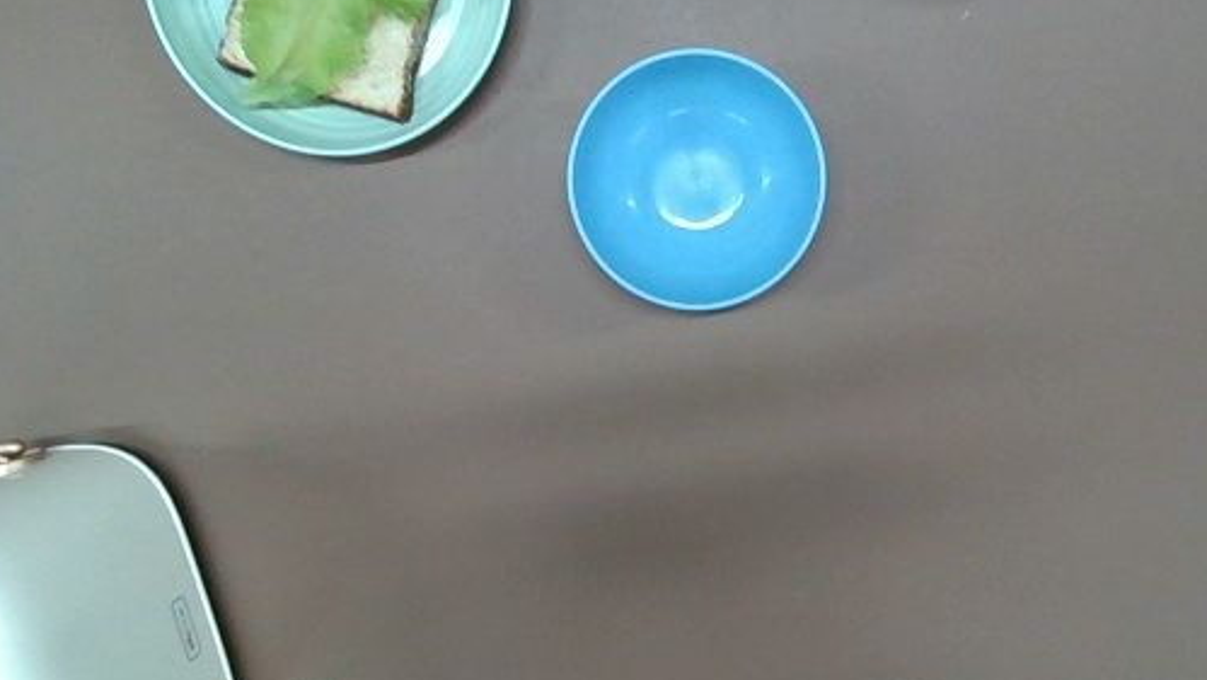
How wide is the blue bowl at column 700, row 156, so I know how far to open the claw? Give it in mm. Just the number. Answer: 136
